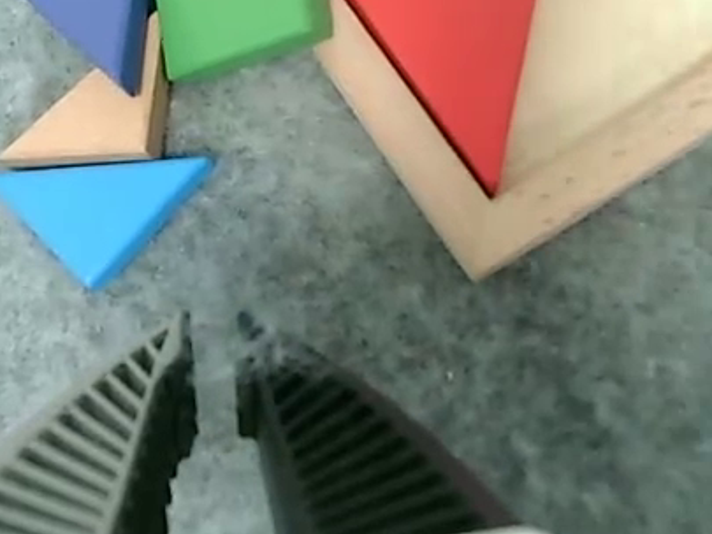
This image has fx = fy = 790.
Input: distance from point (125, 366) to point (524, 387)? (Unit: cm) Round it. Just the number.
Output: 7
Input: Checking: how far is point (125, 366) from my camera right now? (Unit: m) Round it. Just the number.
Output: 0.12
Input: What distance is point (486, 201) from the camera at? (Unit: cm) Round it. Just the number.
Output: 15
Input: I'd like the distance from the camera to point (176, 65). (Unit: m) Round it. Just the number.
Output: 0.16
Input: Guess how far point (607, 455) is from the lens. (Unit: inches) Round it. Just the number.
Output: 6
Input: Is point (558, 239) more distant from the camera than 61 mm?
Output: yes
